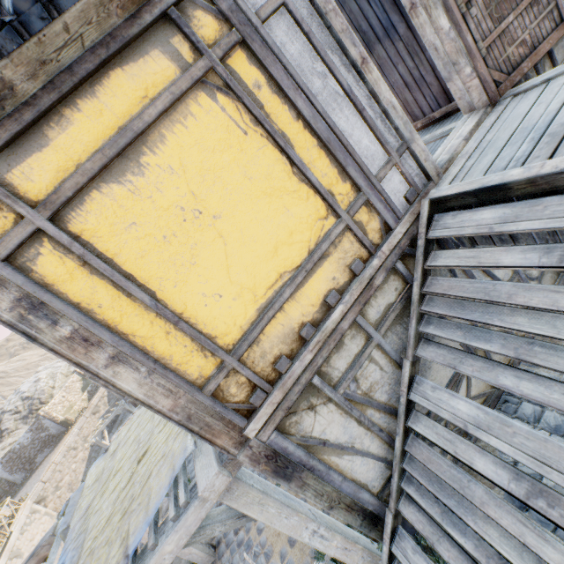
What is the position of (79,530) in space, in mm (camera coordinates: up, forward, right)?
(-3189, 3625, -2600)

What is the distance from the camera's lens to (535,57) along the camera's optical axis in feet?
11.1

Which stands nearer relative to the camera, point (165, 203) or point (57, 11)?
point (57, 11)

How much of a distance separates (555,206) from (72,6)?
3345 millimetres

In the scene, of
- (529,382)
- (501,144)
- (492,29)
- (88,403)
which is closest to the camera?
(529,382)

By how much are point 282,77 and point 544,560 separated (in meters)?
4.26

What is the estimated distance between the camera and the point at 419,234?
3.14 metres

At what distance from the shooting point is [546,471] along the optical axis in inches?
79.7

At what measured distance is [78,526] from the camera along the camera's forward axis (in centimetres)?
371

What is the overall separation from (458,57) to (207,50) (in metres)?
3.00

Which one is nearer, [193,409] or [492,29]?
[193,409]

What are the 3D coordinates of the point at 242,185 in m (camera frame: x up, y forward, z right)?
(0.84, 2.46, -0.34)

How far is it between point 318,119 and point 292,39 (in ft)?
2.31

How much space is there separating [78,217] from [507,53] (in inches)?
190

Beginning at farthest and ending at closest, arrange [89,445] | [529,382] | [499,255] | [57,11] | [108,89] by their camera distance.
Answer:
1. [89,445]
2. [499,255]
3. [529,382]
4. [108,89]
5. [57,11]

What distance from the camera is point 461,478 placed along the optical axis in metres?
2.62

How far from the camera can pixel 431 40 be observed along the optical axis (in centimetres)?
336

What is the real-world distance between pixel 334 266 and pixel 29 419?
44.3m

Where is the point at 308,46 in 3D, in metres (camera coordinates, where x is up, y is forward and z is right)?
(2.16, 2.59, 0.25)

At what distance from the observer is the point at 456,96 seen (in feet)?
12.0

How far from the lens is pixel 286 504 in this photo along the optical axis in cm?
304

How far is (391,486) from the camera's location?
330 centimetres

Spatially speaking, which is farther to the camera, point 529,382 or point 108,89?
point 529,382
